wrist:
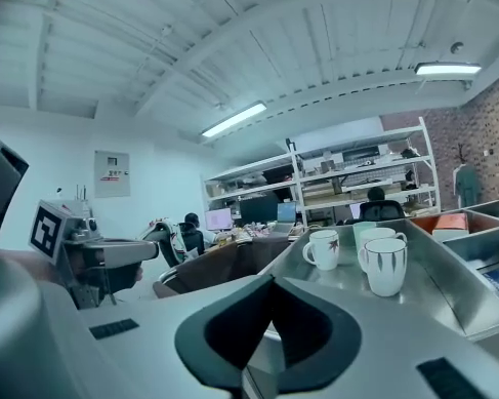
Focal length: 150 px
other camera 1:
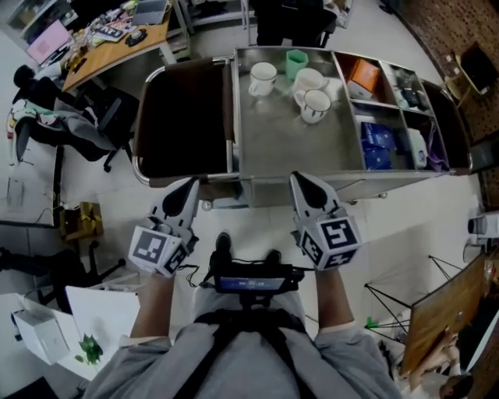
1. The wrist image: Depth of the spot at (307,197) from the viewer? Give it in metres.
2.15
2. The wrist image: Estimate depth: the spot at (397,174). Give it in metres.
2.45
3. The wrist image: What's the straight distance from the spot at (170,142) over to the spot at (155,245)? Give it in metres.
3.09
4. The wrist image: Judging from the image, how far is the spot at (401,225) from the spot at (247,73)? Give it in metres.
2.31
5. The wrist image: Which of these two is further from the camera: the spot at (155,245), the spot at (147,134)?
spot at (147,134)
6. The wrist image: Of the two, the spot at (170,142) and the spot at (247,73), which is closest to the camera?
spot at (247,73)
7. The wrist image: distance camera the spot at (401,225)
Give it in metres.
0.34
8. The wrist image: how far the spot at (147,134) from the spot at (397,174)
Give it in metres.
4.81
